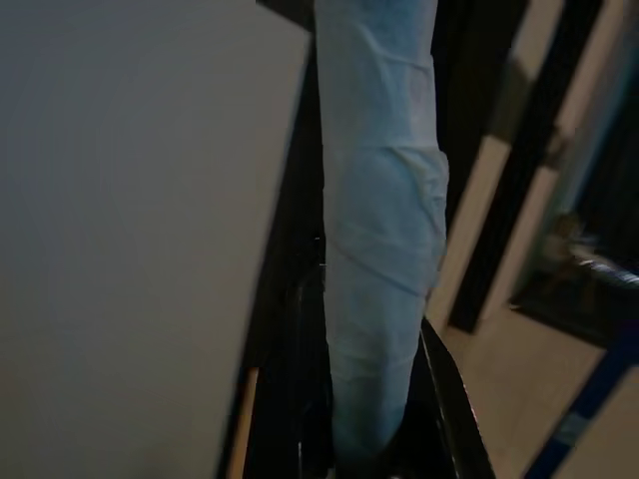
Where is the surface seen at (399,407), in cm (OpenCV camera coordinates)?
(1.2, 2.7, 6.3)

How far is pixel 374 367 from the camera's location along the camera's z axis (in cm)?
6.0

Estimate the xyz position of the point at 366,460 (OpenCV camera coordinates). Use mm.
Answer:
(7, 36, 66)

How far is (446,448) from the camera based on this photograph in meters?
0.062

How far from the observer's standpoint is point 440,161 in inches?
2.23

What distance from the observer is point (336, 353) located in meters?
0.061

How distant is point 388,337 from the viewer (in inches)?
2.34

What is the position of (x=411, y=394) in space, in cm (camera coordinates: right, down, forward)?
(1.4, 2.6, 6.6)

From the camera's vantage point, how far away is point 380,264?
0.190 ft

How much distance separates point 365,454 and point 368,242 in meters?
0.035

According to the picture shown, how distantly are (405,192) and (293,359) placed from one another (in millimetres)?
34

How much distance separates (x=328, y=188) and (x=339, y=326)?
0.020 metres

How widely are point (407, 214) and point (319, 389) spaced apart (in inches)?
1.22

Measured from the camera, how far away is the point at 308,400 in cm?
6.4

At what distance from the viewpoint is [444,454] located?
6.2 cm

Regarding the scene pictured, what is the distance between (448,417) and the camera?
6.4cm
